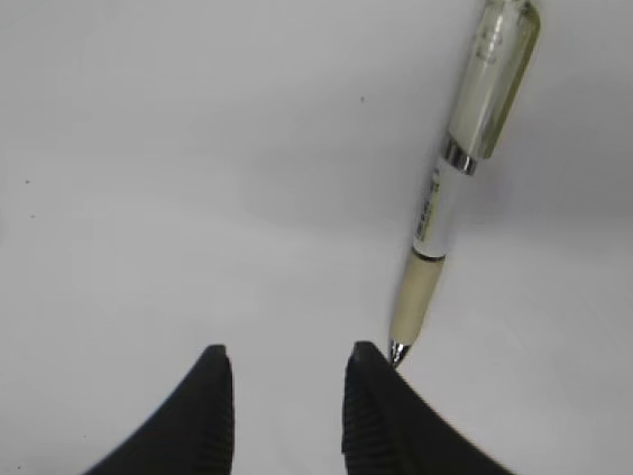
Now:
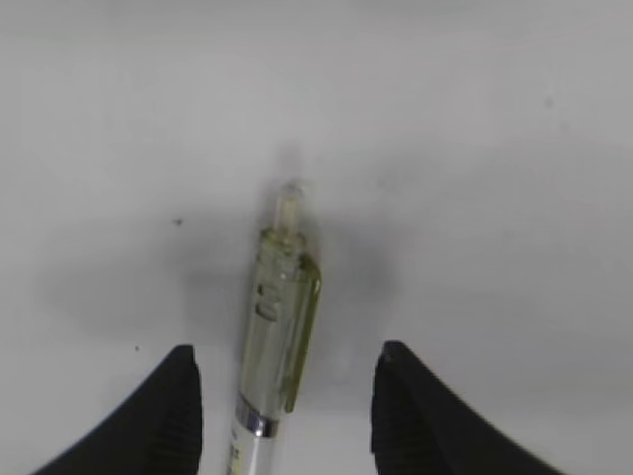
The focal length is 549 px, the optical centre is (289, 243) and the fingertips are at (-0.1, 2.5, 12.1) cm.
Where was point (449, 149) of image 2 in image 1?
out of view
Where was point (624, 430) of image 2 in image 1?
out of view
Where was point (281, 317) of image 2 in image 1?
[500, 58]
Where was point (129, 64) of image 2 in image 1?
out of view
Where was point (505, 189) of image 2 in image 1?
out of view
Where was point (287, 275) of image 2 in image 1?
[511, 20]
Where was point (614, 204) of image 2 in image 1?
out of view
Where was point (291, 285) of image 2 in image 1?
[513, 30]
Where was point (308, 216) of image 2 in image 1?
out of view
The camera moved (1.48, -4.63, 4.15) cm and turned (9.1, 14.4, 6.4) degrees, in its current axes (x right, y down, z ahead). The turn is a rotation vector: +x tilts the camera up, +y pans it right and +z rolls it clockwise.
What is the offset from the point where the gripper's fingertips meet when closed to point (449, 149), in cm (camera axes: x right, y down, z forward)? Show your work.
In image 1: out of view, so can't triangulate
Depth by eye ≈ 12.1 cm
Right of the camera = (x - centre x) · depth / focal length = (449 - 289) · 12.1 / 549 = 3.5 cm
Down from the camera = (y - centre y) · depth / focal length = (149 - 243) · 12.1 / 549 = -2.1 cm
Offset = (right, down, depth) - fingertips = (3.5, -2.1, 12.1) - (-0.1, 2.5, 12.1) = (3.6, -4.6, 0.0) cm
Between the fingers? no
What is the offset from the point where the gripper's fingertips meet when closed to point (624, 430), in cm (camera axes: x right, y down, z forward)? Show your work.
In image 1: out of view, so can't triangulate
Depth by eye ≈ 14.4 cm
Right of the camera = (x - centre x) · depth / focal length = (624 - 289) · 14.4 / 549 = 8.8 cm
Down from the camera = (y - centre y) · depth / focal length = (430 - 243) · 14.4 / 549 = 4.9 cm
Offset = (right, down, depth) - fingertips = (8.8, 4.9, 14.4) - (-0.1, 2.5, 12.1) = (8.9, 2.4, 2.3) cm
Between the fingers? no
